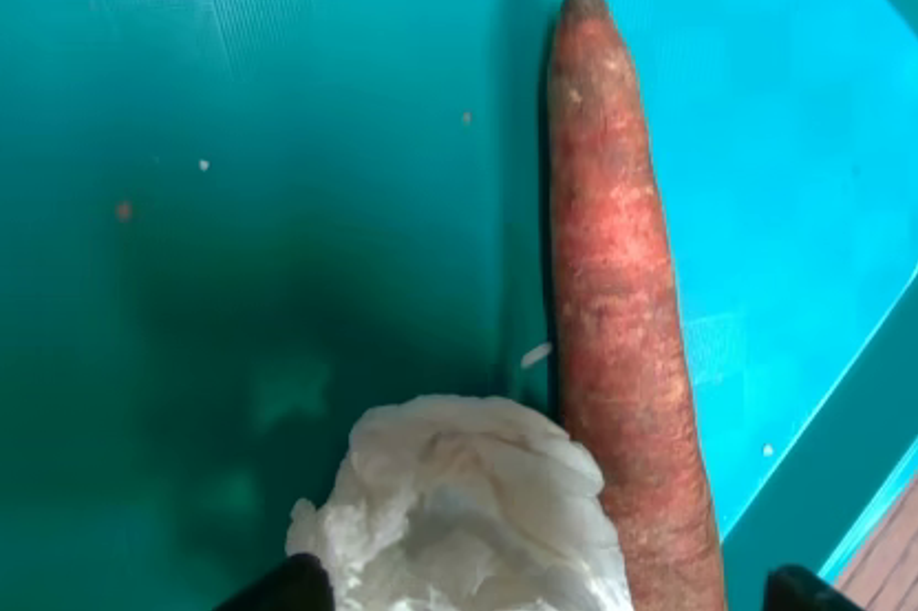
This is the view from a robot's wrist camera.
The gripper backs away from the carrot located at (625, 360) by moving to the left.
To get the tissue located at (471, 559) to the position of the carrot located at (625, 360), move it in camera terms 2.2 cm right, 2.5 cm up and 1.4 cm forward.
